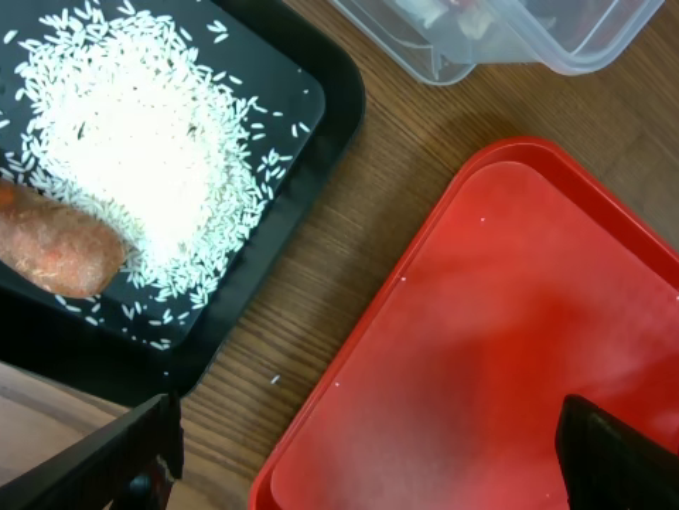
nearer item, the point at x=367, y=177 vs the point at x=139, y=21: The point at x=139, y=21.
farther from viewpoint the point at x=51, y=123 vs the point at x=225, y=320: The point at x=225, y=320.
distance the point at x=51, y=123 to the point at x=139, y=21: 5.9 centimetres.
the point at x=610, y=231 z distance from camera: 28.8 centimetres.
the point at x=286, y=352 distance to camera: 27.1 centimetres.
